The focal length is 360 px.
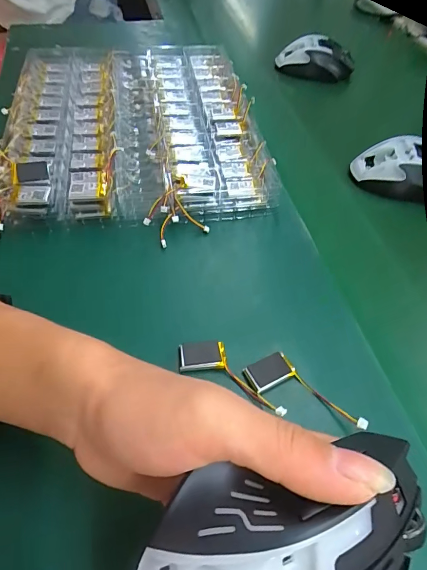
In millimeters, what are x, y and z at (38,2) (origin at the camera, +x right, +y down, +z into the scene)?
(-450, -727, 933)

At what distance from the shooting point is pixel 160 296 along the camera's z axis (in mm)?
347

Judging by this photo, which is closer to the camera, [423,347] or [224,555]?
[224,555]

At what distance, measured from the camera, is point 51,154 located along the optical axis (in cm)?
36.4

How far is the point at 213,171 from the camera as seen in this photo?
13.32 inches

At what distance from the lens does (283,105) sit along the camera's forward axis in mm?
673

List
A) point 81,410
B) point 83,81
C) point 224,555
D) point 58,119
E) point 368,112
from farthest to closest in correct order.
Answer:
point 368,112
point 83,81
point 58,119
point 81,410
point 224,555

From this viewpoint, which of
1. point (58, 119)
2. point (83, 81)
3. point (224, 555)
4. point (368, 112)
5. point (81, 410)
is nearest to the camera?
point (224, 555)

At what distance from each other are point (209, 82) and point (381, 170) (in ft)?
0.786

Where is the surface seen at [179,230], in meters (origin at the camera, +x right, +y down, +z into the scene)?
(-0.032, -0.050, 0.334)

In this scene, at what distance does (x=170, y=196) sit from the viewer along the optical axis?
1.058 feet

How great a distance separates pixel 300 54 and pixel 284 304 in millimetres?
412

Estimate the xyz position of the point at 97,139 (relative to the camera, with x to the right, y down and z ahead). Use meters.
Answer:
(-0.122, -0.152, 0.379)

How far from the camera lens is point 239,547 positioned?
11.0 cm

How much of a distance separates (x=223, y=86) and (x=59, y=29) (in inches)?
13.65

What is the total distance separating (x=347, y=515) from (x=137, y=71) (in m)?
0.519

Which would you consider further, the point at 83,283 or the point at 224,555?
the point at 83,283

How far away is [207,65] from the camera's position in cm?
48.1

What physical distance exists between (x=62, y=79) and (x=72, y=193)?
231mm

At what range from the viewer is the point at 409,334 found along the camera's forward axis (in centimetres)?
50.1

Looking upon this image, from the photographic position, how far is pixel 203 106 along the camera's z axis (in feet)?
1.359

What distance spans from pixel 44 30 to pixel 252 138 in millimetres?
467

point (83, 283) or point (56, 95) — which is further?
point (56, 95)
